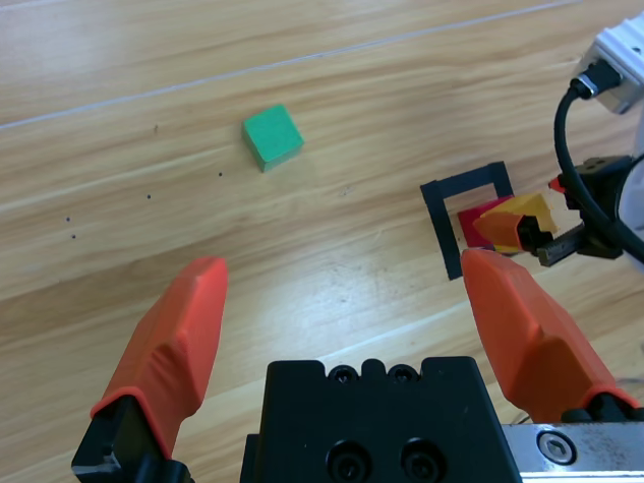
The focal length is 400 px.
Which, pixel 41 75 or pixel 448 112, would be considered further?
pixel 448 112

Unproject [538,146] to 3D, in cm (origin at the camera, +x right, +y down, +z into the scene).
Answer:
(24.1, -10.5, 44.2)

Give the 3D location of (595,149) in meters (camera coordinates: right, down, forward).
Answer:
(0.315, -0.105, 0.457)

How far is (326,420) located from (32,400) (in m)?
0.38

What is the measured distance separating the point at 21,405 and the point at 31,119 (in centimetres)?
24.5

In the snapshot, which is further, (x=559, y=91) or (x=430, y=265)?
(x=559, y=91)

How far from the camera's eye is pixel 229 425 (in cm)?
36.4

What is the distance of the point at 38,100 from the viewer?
0.35 m

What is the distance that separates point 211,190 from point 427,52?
0.881ft

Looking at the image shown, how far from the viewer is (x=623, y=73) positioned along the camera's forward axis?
230 millimetres

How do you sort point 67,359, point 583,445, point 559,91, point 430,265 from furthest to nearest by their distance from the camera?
point 559,91, point 430,265, point 67,359, point 583,445

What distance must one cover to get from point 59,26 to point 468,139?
1.331 ft

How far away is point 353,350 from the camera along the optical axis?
0.39 metres

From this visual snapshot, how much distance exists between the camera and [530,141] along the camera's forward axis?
1.446 feet

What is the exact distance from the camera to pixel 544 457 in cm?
6.7

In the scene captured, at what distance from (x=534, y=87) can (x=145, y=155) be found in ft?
1.37

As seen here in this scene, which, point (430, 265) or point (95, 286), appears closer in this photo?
point (95, 286)

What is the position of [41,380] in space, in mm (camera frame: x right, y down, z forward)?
(-239, 119, 336)

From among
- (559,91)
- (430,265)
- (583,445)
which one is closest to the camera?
(583,445)

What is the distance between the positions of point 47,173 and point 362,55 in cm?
31.6

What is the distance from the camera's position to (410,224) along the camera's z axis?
40.9 cm

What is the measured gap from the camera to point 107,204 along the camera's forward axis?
0.35 m

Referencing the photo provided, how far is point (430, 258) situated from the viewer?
1.348 feet
